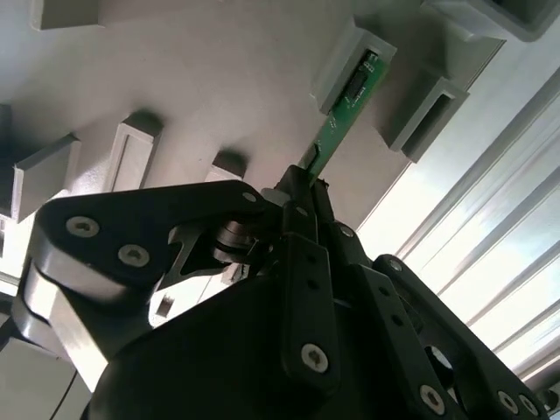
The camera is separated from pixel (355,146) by eighteen centimetres.
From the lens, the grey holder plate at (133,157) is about seventeen centimetres away.
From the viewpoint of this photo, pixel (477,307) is twenty-four centimetres away.
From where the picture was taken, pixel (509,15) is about eleven centimetres away.
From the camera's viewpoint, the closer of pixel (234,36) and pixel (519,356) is pixel (234,36).
